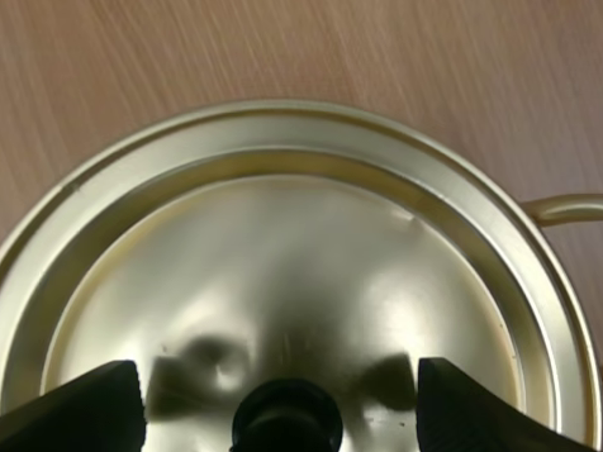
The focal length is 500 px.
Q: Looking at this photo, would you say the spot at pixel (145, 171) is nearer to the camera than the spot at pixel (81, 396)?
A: No
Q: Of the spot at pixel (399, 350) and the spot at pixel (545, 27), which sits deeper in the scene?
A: The spot at pixel (545, 27)
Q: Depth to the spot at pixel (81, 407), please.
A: Approximately 0.099 metres
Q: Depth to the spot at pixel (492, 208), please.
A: Approximately 0.131 metres
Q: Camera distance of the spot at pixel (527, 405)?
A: Approximately 0.134 metres
